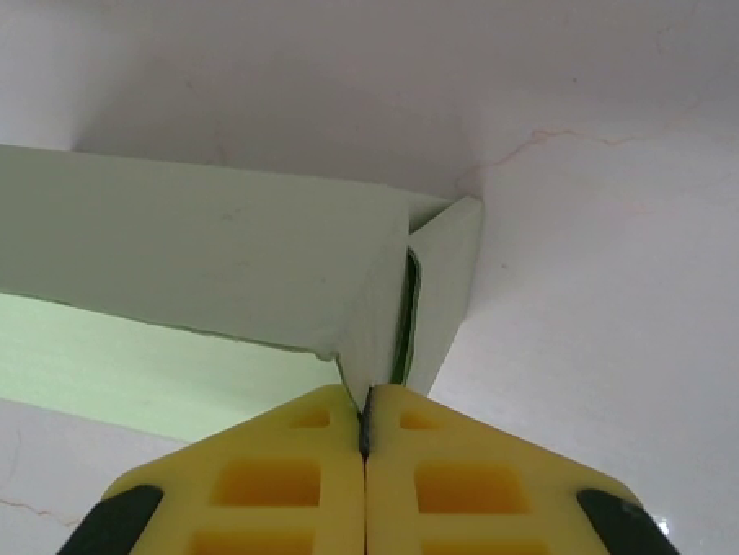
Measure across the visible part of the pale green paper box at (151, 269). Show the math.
Physical size ≈ 5.1 cm
Edges: (135, 428), (162, 163)
Size in the image = √((162 − 135)² + (428 − 163)²) = 266 px
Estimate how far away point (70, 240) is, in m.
0.110
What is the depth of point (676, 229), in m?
0.186
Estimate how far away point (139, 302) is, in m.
0.094
